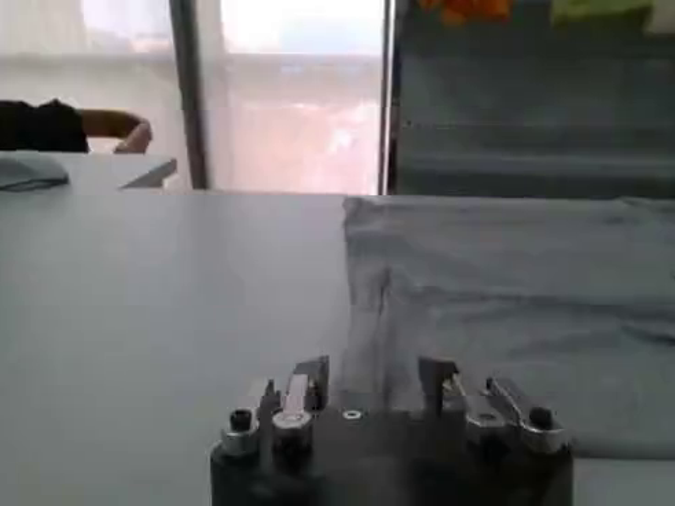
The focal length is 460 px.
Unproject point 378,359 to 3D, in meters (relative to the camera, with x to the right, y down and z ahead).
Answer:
(0.023, 0.058, 0.244)

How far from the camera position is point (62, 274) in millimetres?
351

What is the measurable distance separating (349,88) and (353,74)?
0.151ft

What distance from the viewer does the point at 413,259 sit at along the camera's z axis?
14.35 inches

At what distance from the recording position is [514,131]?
128.5cm

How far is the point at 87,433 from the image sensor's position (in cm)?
20.5

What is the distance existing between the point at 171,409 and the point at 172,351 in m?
0.049

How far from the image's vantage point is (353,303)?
0.993ft

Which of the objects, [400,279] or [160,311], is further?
[400,279]

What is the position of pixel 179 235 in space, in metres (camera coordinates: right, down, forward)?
(-0.146, -0.016, 0.424)

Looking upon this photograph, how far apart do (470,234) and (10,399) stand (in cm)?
35.9

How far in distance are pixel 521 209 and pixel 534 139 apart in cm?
81.7

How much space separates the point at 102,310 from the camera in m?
0.304

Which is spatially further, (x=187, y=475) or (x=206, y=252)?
(x=206, y=252)

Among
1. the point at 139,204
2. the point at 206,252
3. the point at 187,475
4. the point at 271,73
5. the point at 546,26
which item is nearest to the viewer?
the point at 187,475

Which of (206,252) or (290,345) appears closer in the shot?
(290,345)

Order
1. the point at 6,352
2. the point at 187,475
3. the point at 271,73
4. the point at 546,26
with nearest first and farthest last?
1. the point at 187,475
2. the point at 6,352
3. the point at 546,26
4. the point at 271,73

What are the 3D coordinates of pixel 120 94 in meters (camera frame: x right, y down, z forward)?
(-0.793, -0.580, 1.677)

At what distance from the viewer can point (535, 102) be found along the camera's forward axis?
4.330ft

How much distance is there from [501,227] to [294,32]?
131.9 cm

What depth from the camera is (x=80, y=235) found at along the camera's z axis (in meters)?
0.426

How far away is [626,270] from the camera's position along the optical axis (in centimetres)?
35.3

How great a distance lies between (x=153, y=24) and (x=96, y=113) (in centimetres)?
36.3
